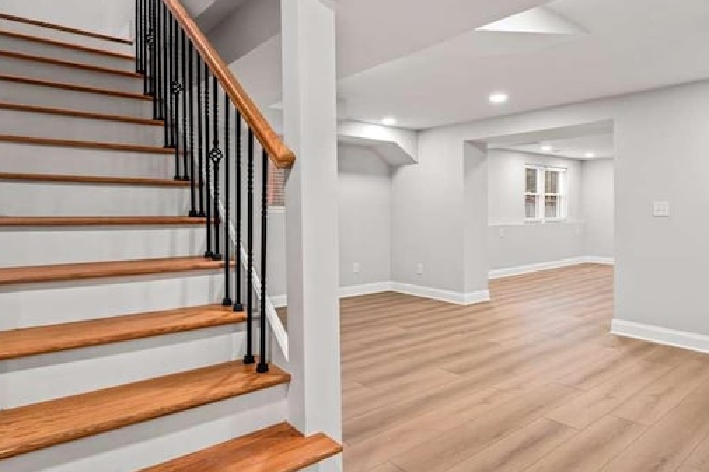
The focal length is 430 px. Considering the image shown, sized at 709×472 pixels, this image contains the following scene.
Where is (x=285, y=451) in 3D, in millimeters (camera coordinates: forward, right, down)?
(1657, -246, 784)

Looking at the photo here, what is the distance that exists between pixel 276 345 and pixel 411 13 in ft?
5.16

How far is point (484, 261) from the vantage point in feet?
19.1

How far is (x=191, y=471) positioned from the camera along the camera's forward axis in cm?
154

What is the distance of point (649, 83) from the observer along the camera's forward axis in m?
3.62

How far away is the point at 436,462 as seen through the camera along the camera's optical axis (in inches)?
85.1

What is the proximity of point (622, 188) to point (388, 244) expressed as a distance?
340 centimetres

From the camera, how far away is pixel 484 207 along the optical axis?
5817mm

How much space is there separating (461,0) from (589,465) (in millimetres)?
2227

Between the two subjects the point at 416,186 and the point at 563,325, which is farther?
the point at 416,186

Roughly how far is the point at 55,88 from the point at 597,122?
460cm

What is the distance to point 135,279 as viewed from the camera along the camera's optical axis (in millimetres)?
1957

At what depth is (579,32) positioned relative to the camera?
2.63 metres

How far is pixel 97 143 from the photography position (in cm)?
249

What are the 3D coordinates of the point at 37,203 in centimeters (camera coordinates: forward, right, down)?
(217, -149, -16)

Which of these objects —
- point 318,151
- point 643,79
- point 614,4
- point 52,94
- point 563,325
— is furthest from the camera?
point 563,325

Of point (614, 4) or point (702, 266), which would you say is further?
point (702, 266)

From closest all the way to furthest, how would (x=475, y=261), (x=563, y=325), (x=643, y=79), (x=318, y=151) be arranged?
(x=318, y=151)
(x=643, y=79)
(x=563, y=325)
(x=475, y=261)

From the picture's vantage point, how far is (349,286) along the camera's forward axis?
6273mm

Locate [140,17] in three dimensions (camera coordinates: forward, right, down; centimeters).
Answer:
(336, -161, -167)

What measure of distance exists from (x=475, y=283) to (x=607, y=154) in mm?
5014

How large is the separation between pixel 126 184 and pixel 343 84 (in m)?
2.20

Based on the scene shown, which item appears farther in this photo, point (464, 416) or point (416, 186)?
point (416, 186)
